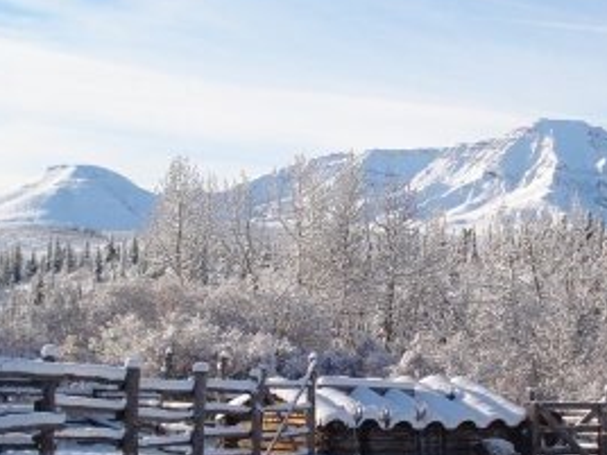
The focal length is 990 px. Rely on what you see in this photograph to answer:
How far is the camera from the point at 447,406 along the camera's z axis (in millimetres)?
20767

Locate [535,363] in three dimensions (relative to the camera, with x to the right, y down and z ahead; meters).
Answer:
(11.05, 6.48, 46.28)

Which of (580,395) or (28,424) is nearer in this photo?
(28,424)

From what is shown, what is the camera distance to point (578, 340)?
160 ft

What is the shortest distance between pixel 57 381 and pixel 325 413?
8.03 metres

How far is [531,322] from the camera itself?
48091mm

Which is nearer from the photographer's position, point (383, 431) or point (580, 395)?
point (383, 431)

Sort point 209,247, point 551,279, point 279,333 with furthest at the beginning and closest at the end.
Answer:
1. point 209,247
2. point 551,279
3. point 279,333

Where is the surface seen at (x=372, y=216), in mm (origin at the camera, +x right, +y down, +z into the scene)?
(3864, -619, 55478)

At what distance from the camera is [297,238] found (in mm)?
52842

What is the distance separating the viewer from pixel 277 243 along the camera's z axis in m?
66.3

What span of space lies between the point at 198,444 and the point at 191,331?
21.9m

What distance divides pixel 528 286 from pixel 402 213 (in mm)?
7863

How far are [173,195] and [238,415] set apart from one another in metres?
50.3

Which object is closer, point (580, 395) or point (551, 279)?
point (580, 395)

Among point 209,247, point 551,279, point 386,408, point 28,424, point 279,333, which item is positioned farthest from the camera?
point 209,247

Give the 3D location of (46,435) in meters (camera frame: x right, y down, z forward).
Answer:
(-2.86, 2.36, 11.62)

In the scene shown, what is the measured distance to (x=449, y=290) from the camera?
188 ft

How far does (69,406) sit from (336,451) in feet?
24.6

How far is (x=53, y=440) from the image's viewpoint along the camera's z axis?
1171 cm

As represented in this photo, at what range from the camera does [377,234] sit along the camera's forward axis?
176 feet

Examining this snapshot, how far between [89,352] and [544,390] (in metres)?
20.1

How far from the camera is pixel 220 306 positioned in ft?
140
